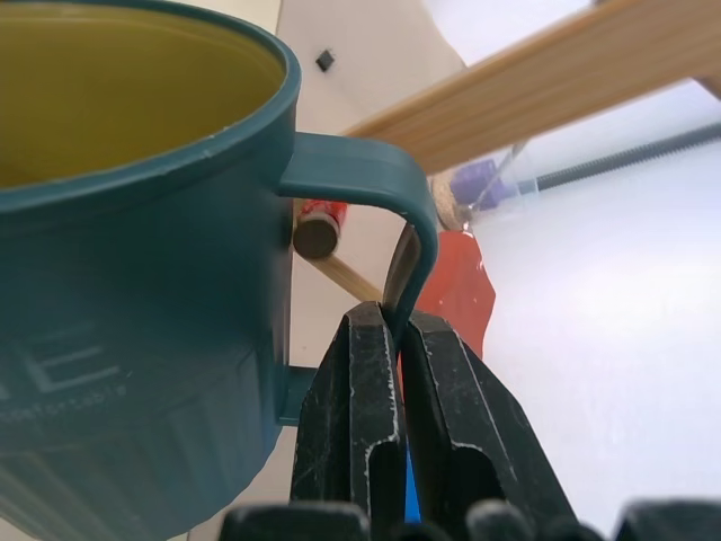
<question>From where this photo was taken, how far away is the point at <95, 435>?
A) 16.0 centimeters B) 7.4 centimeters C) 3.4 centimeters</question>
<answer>B)</answer>
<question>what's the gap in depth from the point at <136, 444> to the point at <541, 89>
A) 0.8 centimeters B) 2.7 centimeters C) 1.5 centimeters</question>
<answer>B)</answer>
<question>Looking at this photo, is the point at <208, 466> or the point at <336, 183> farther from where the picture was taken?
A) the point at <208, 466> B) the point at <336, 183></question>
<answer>A)</answer>
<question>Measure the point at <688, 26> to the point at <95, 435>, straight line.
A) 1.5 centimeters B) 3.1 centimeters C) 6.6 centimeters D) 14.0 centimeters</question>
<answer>D)</answer>
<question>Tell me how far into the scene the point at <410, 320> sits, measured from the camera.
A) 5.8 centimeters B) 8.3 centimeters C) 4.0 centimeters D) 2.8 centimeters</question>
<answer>B)</answer>
